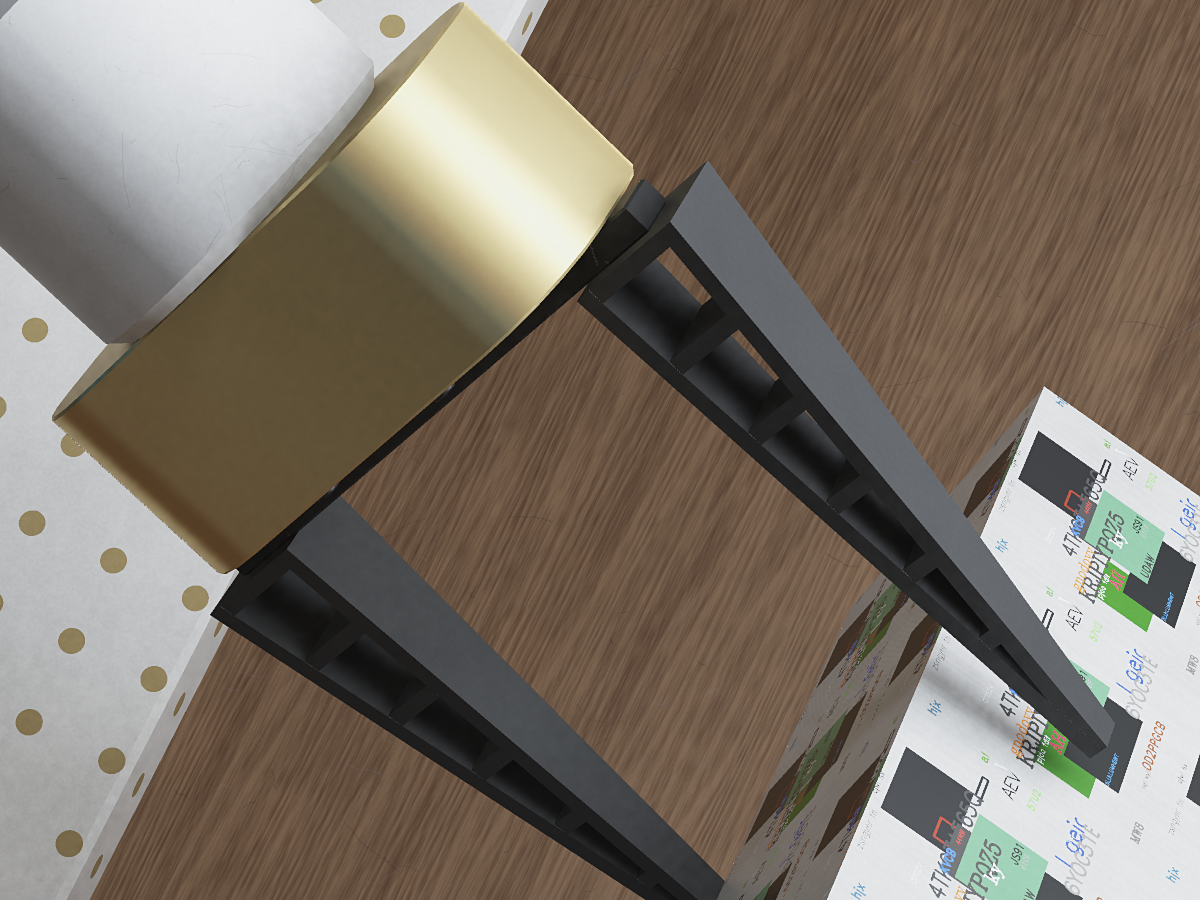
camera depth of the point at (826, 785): 700 millimeters
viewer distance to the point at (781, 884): 679 millimeters
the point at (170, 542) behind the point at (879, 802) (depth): 208 millimeters
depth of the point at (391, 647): 709 millimeters
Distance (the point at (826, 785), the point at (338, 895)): 1085 millimeters
